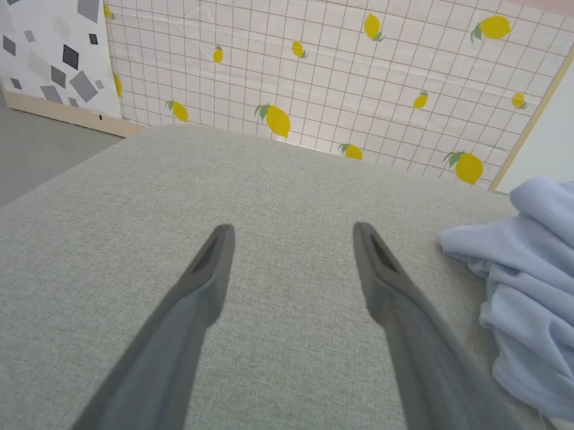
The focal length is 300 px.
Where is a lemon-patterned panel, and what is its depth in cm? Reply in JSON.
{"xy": [321, 73], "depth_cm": 84.8}
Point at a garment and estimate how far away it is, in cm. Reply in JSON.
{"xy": [573, 290], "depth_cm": 17.7}
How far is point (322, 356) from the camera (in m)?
0.19
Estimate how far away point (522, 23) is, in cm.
67.8
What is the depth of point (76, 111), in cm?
111.8
